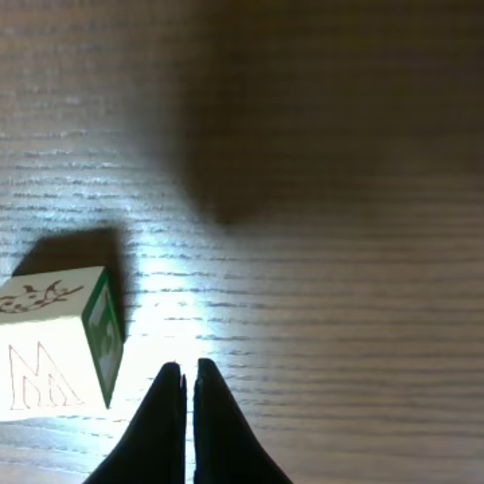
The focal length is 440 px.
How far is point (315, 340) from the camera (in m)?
0.137
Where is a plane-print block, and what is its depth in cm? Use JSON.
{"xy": [43, 334], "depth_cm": 10.5}
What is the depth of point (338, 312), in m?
0.133
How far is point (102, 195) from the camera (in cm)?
12.4
